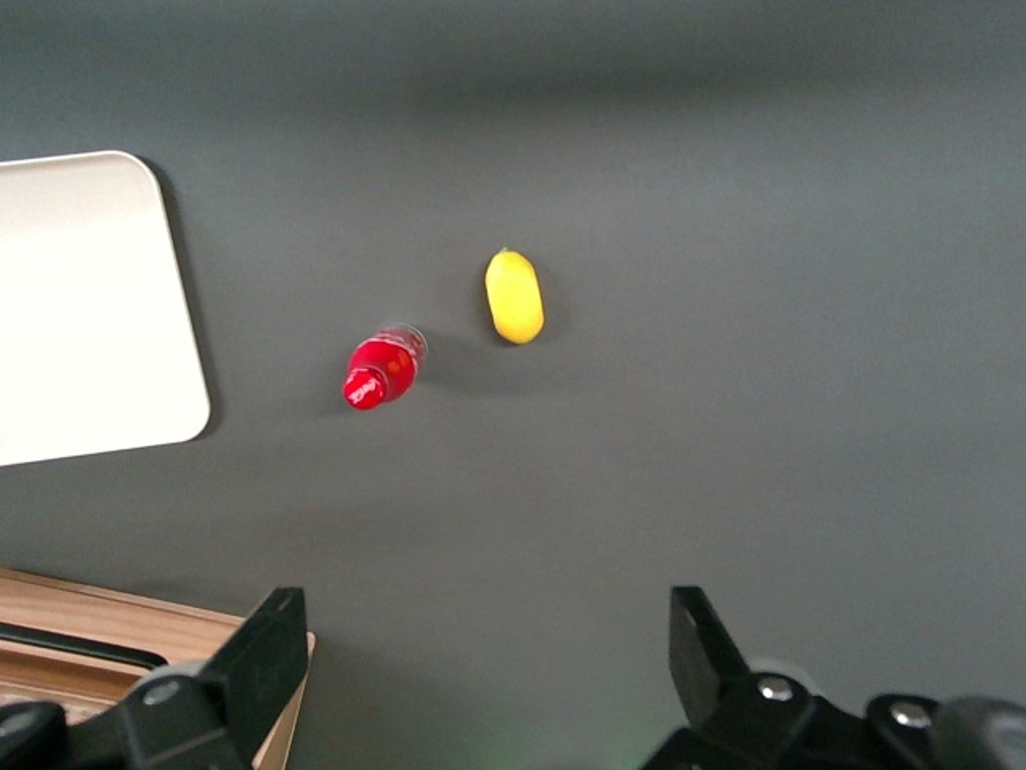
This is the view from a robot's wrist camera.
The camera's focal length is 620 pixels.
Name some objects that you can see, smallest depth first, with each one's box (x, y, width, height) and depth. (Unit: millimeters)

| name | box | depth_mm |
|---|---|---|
| red bottle | [341, 324, 85, 87] | 469 |
| wooden box | [0, 568, 306, 202] | 509 |
| yellow lemon | [484, 249, 59, 94] | 556 |
| white tray | [0, 151, 210, 314] | 571 |

